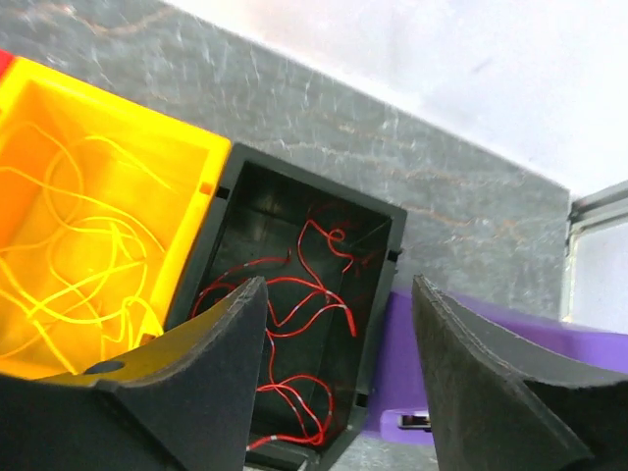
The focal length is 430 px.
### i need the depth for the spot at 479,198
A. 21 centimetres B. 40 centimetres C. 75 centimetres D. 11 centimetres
B

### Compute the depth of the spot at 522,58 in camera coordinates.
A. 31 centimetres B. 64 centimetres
A

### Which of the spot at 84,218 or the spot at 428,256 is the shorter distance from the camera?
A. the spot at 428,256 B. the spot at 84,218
B

